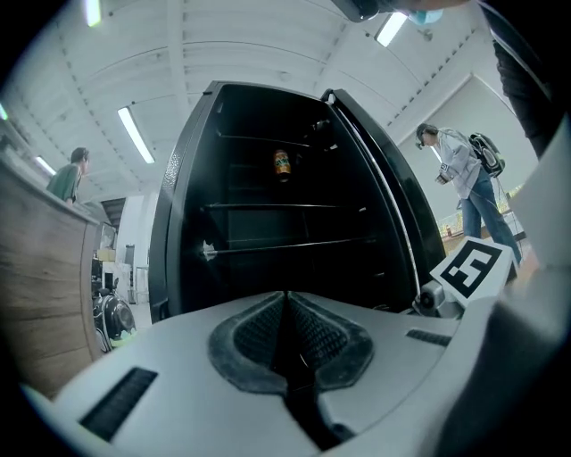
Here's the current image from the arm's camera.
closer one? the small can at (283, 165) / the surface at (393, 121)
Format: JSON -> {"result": "small can at (283, 165)"}
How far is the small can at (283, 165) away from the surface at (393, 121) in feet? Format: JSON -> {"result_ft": 13.1}
